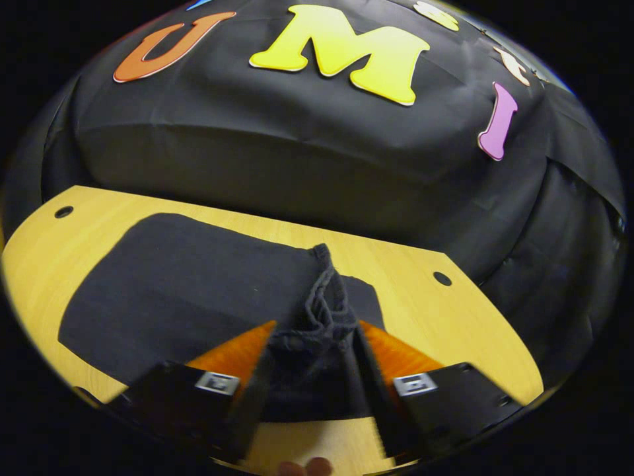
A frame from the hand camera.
- the point at (156, 252) camera range: 19.6 centimetres
- the dark jeans seen at (184, 284) z distance from camera: 17.8 centimetres
- the point at (198, 168) farther than the point at (234, 252) by: 6.8 centimetres
- far object the point at (462, 141) vs the point at (181, 241): the point at (462, 141)
